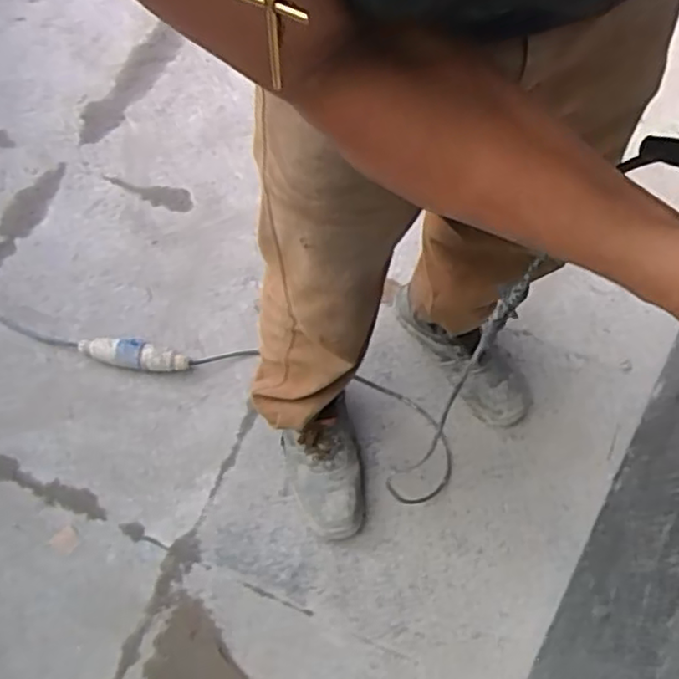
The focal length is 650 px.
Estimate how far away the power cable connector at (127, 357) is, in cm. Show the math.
Endpoints: (77, 344), (190, 363)
Actual size ≈ 20.6 cm
Size in pixels = √((190 - 77)² + (363 - 344)²) = 115 px
Distance = focal length × actual size / size in pixels = 650 × 20.6 / 115 = 116.4 cm
